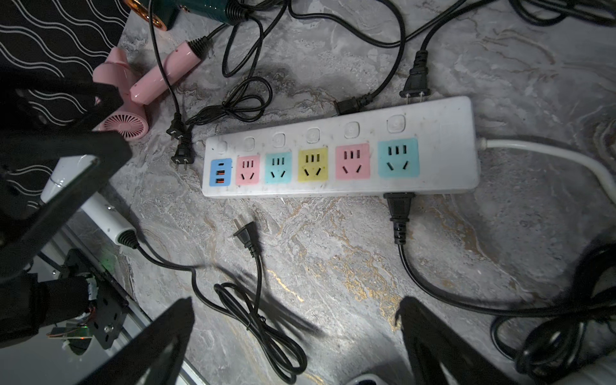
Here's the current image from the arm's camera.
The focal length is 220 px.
the power strip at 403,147 depth along approach from the fingertips - 13.5 cm
the black plug at 398,199 forward offset from the gripper tips along the tool axis - 11.5 cm
lateral gap from the gripper to the black plug at 398,199 - 9.3 cm right
lateral correction for the power strip - 9.6 cm right
